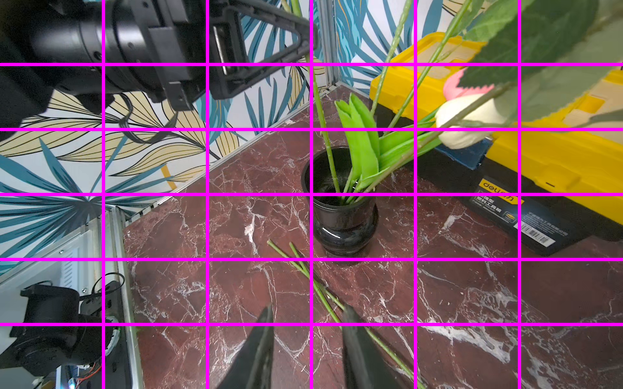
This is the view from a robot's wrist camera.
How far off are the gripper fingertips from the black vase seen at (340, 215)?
roughly 6.5 inches

